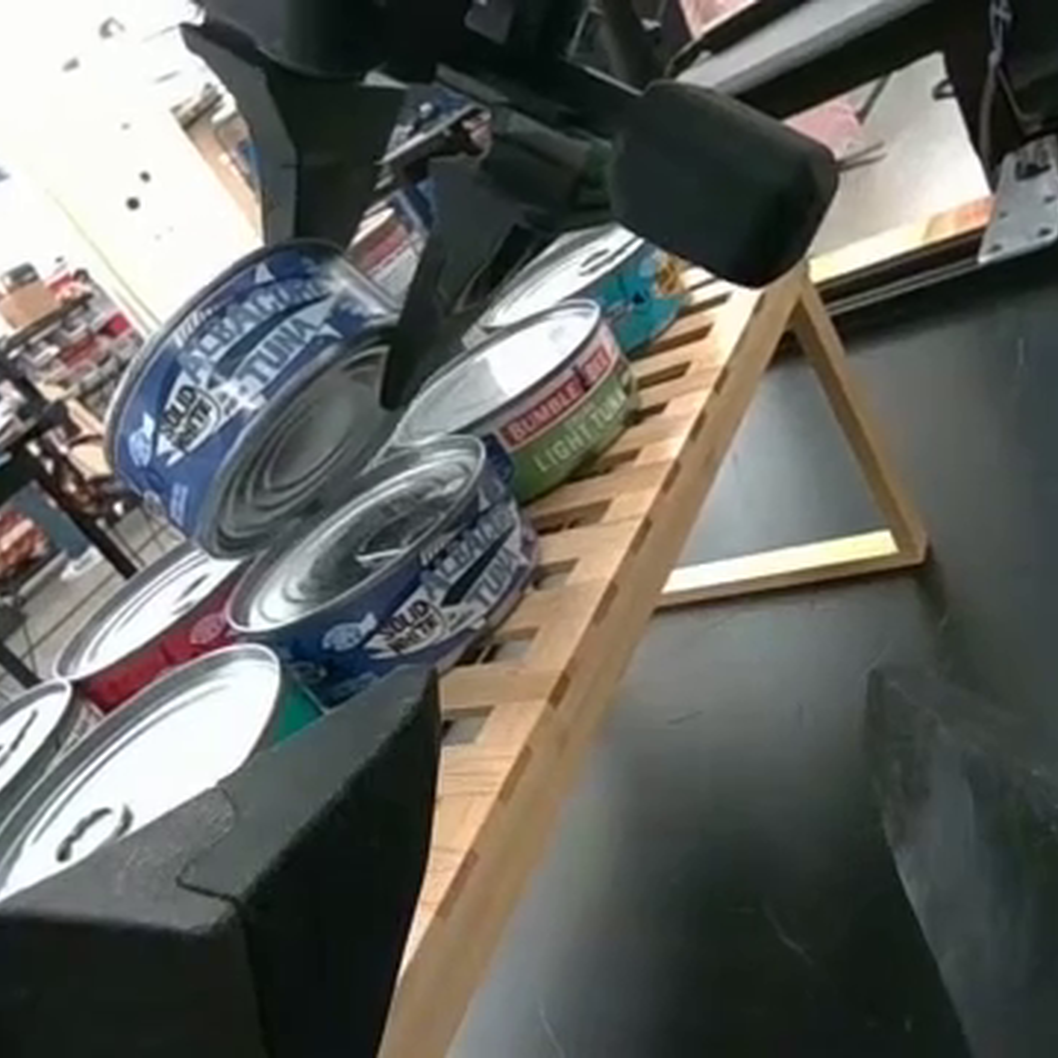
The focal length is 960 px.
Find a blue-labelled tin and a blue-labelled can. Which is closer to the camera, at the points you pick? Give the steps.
Blue-labelled tin: pixel (251, 421), depth ≈ 21.4 cm
Blue-labelled can: pixel (603, 265), depth ≈ 36.2 cm
Comparison: 21.4 < 36.2
Closer: blue-labelled tin
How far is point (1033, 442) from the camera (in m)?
0.479
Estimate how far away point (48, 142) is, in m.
4.426
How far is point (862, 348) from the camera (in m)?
0.659
